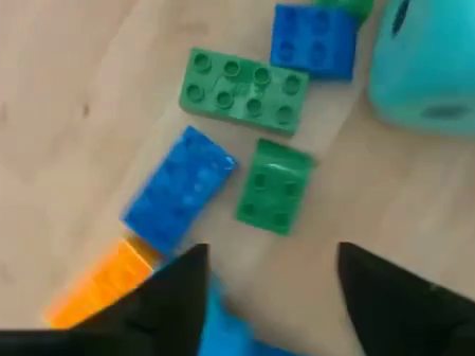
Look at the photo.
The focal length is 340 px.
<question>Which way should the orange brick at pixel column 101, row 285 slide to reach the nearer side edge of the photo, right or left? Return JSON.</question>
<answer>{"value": "left"}</answer>
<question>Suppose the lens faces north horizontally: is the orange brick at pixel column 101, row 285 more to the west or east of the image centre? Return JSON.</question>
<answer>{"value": "west"}</answer>
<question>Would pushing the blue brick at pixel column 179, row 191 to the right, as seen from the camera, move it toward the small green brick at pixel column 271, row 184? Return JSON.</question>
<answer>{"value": "yes"}</answer>
